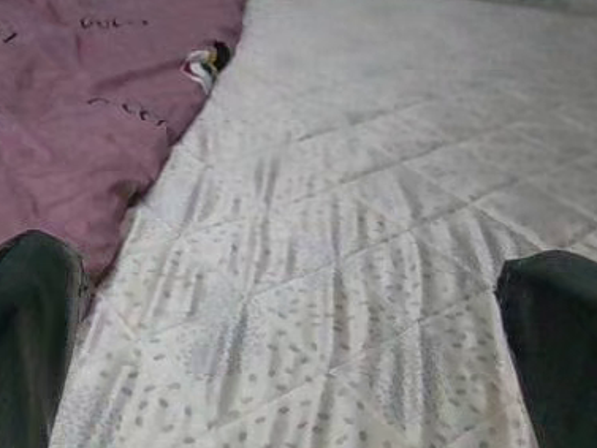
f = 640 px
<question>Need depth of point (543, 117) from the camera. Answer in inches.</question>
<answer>35.1 in</answer>
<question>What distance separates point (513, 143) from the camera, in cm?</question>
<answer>82.1 cm</answer>
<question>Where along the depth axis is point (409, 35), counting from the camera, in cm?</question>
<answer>108.1 cm</answer>
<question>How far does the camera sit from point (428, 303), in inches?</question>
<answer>22.1 in</answer>
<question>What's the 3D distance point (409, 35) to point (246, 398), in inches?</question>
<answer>31.1 in</answer>
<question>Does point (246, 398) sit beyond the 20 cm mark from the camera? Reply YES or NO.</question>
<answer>YES</answer>
